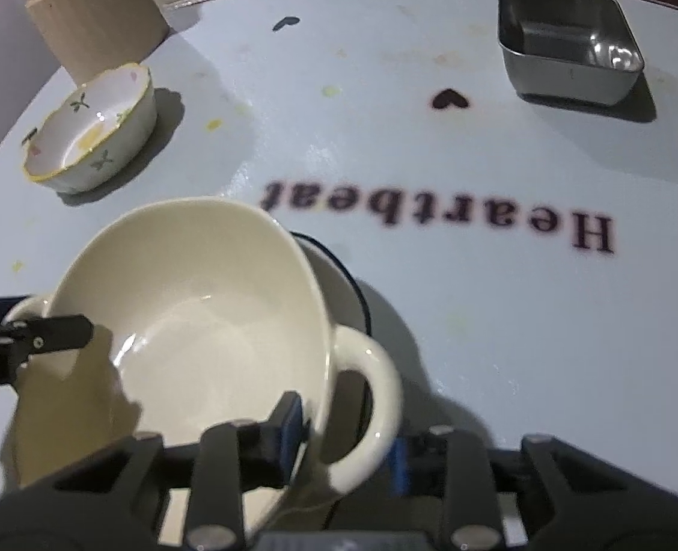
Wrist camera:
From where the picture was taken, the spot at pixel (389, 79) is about 13.1 inches away.
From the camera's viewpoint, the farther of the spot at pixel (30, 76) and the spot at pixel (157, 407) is the spot at pixel (30, 76).
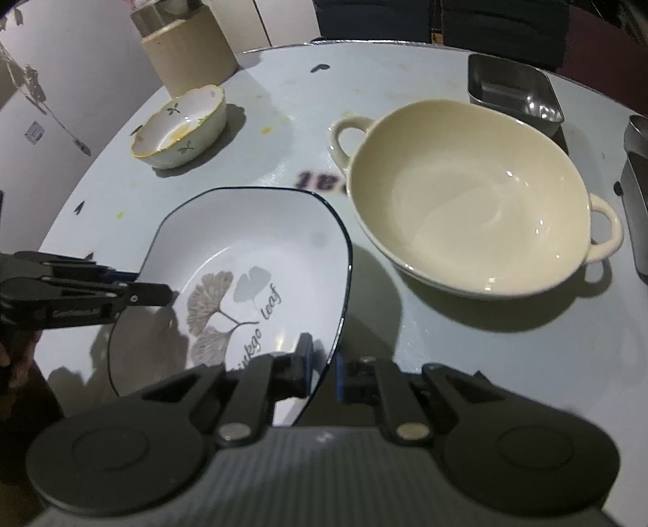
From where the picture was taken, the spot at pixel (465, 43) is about 23.7 inches away.
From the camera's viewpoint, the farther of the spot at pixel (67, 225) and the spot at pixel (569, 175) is the spot at pixel (67, 225).
